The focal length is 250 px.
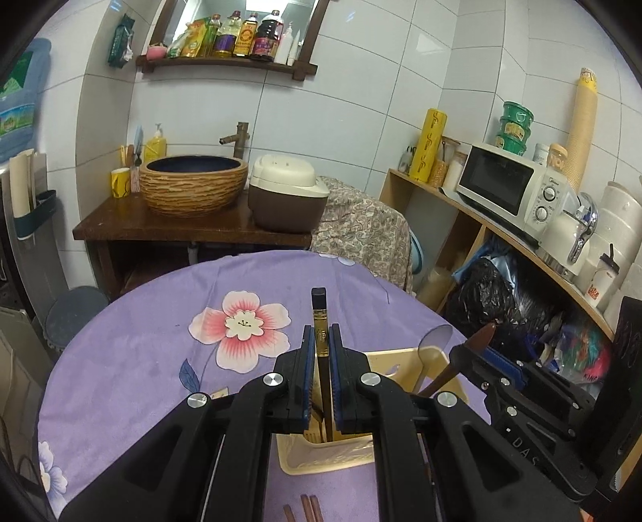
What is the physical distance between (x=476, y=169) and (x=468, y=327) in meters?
0.604

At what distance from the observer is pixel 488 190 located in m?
0.725

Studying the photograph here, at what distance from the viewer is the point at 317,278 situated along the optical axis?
0.501 m

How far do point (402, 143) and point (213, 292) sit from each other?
3.773 feet

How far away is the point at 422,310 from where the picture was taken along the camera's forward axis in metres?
0.503

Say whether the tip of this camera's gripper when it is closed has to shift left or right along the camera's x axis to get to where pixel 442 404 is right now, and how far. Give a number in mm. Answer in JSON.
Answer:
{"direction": "right", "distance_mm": 38}

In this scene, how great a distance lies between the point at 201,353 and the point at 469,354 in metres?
0.319

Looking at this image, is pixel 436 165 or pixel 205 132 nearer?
pixel 205 132

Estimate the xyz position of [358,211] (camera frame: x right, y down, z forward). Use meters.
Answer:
(0.116, -0.183, 0.748)

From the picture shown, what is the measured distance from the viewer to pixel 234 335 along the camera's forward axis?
0.346 meters

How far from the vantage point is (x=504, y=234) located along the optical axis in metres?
0.597

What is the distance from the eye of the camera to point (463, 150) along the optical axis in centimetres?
85.6

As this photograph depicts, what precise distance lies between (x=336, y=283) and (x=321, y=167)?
760mm

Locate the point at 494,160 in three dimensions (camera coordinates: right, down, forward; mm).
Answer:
(641, -406, 681)

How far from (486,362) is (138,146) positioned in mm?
1185

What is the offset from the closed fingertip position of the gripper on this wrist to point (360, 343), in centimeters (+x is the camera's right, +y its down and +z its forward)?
(6.4, 8.6, 25.9)

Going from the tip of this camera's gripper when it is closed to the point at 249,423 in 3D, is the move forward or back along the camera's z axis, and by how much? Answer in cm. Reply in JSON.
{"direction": "back", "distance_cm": 7.3}

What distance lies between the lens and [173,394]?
0.236 m

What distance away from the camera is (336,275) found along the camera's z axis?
523mm

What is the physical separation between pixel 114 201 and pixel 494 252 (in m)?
1.352

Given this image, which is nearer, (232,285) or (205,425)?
(205,425)

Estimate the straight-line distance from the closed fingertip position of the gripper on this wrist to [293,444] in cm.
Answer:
8.3

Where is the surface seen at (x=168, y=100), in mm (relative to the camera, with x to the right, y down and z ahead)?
(-627, -690, 680)

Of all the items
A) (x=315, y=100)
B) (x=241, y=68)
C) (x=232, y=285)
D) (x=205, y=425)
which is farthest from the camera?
(x=315, y=100)

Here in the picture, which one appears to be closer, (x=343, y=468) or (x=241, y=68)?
(x=343, y=468)

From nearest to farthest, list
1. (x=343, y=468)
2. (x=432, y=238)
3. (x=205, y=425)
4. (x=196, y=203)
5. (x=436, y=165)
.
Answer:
(x=205, y=425), (x=343, y=468), (x=196, y=203), (x=436, y=165), (x=432, y=238)

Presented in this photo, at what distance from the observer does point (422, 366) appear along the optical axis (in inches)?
7.91
